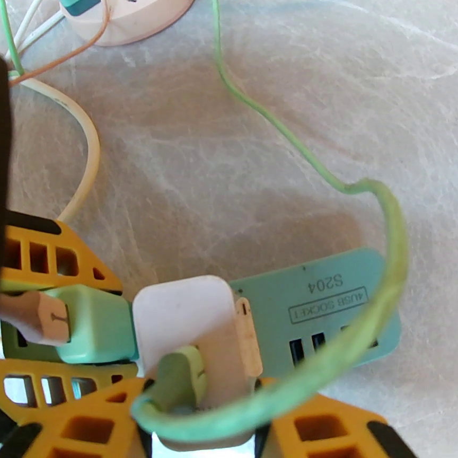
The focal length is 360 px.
Q: Keeping the mint-green plug at pixel 93,323 still, would the gripper need to go left to be in line with it?
A) Yes B) No
A: A)
Q: In the picture, is the teal socket strip at pixel 329,307 further left or further right than the round pink socket at pixel 133,5?
A) right B) left
A: A)
Q: Which way across the photo must the white plug at pixel 181,313 be dragged so that it reaches the teal socket strip at pixel 329,307? Choose right or left.
A) right B) left
A: A)
Q: From the camera's point of view, does the round pink socket at pixel 133,5 need to move closer or farther to get to the mint-green plug at pixel 93,323?
A) farther B) closer
A: B)
Q: To reach the round pink socket at pixel 133,5, does the gripper need to move down or up in the image?
A) down B) up
A: B)
Q: Is the round pink socket at pixel 133,5 positioned nearer to the camera than the teal socket strip at pixel 329,307, or farther away from it? Choose closer or farther.
A) farther B) closer
A: A)
